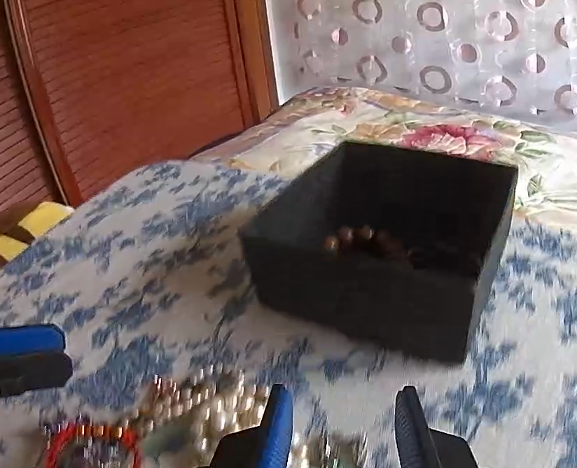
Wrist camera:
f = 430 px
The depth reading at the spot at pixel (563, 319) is 21 centimetres.
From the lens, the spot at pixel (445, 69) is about 188 centimetres away.
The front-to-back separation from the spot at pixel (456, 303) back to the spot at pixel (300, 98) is 125 centimetres.
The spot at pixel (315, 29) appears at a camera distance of 211 centimetres.
